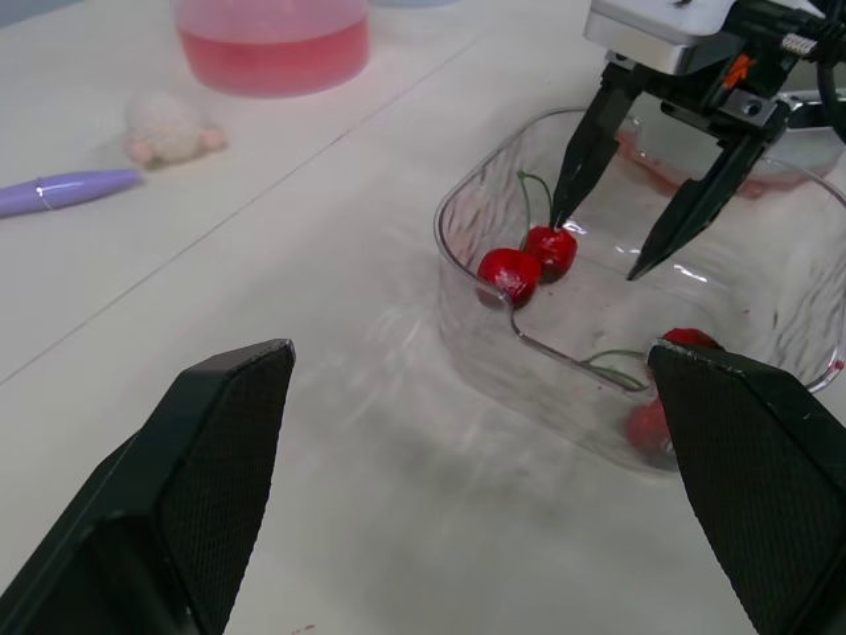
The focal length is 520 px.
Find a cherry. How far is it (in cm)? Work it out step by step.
Pixel: (550, 245)
Endpoints: (540, 227), (565, 274)
Size in pixels = √((565 - 540)² + (274 - 227)²) = 53 px
Physical size ≈ 2.8 cm
Depth = focal length · physical size / size in pixels = 520 · 2.8 / 53 = 27.5 cm
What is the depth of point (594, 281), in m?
0.290
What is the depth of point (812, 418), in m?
0.066
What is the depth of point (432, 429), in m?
0.230
